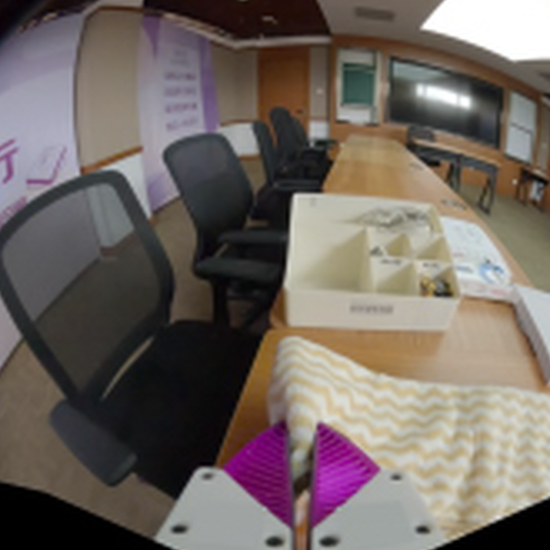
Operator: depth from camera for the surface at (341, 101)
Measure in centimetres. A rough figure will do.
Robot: I'd estimate 446 centimetres.
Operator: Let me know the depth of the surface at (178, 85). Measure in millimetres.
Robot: Roughly 2821 millimetres.
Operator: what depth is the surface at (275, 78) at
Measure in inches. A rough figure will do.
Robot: Roughly 177 inches from the viewpoint.
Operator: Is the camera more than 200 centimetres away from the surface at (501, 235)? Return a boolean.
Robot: true
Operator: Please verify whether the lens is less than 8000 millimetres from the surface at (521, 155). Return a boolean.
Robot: true
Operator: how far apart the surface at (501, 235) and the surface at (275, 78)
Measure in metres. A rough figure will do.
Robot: approx 4.54 metres
